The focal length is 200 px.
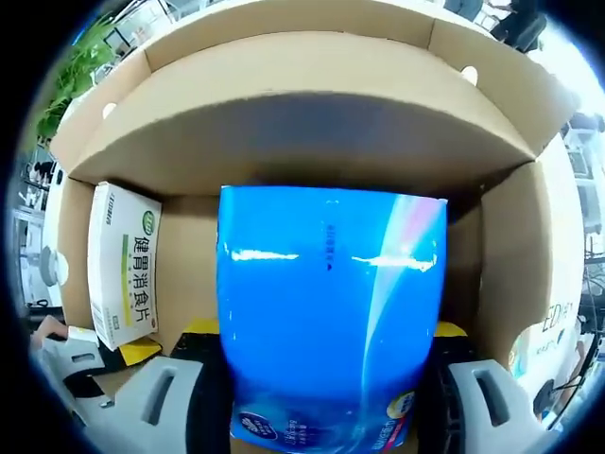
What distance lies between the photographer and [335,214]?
0.064 metres

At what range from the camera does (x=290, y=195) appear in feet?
0.214

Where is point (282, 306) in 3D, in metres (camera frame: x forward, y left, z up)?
(0.062, 0.011, -0.025)

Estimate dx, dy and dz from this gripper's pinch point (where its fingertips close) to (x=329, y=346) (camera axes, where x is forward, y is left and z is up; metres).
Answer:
(-0.068, 0.006, 0.016)

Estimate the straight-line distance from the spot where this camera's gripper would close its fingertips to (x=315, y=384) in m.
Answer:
0.070

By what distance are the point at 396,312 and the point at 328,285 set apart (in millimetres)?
26

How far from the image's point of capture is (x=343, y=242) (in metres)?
0.064

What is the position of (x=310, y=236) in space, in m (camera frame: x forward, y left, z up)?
(0.064, 0.001, -0.002)

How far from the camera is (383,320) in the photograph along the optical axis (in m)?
0.061

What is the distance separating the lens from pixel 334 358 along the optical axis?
0.195 feet

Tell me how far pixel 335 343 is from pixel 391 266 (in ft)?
0.107

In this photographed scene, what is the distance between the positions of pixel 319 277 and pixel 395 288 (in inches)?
1.03

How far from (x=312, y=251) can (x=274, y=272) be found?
14 mm

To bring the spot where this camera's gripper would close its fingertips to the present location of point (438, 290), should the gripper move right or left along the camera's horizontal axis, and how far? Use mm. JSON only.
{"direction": "right", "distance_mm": 35}

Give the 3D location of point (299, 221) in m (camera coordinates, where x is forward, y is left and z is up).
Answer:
(0.064, 0.005, 0.003)

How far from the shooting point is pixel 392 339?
6.0cm

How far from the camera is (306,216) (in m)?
0.065

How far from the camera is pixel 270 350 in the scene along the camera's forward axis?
60 mm

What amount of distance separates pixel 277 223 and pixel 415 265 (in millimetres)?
50

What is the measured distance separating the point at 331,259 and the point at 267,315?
0.094 ft

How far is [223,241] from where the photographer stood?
0.065m
